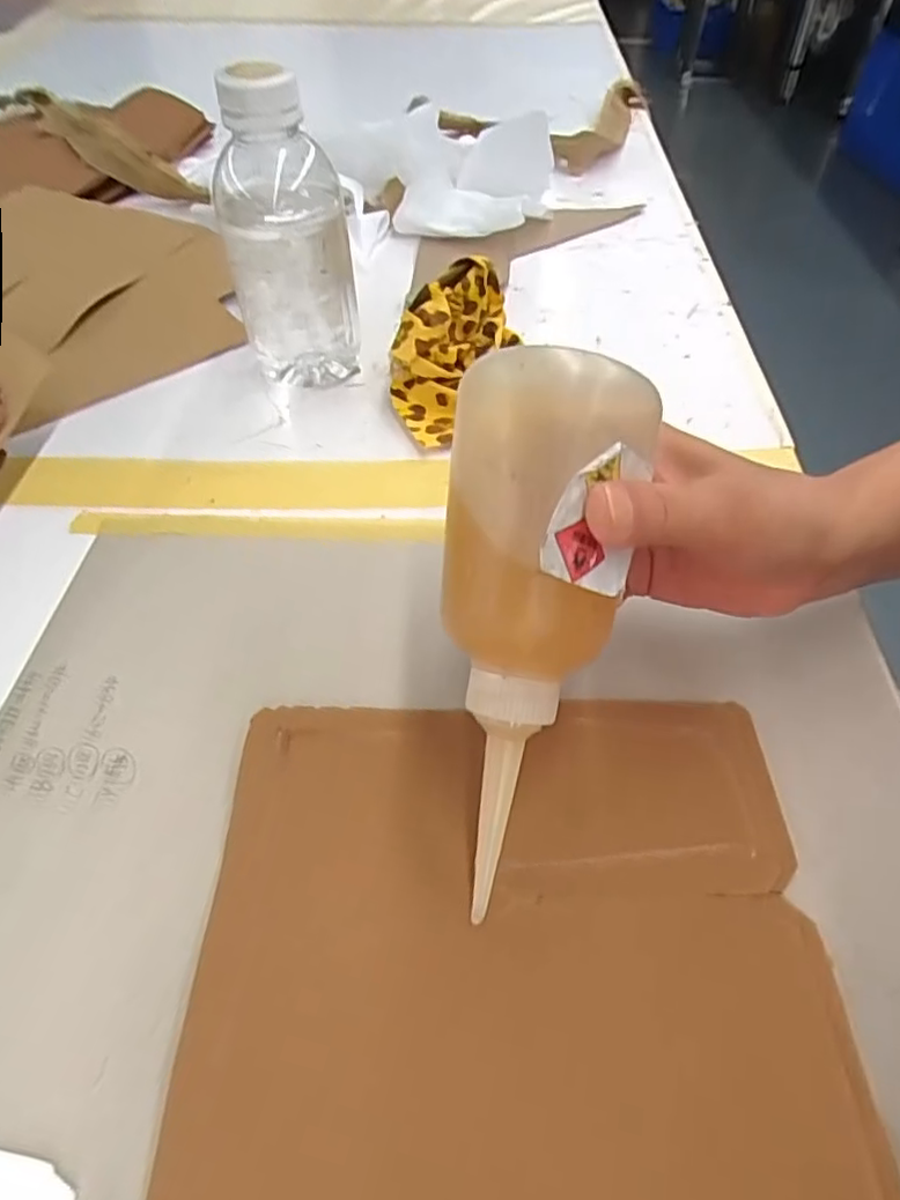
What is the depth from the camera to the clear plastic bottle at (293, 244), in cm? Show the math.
Edge pixels: (254, 61), (310, 387)
True size across the view ≈ 18.7 cm
Size in pixels = √((310 − 254)² + (387 − 61)²) = 331 px
Focal length ≈ 710 px
Depth = focal length × true size / size in pixels = 710 × 18.7 / 331 = 40.1 cm
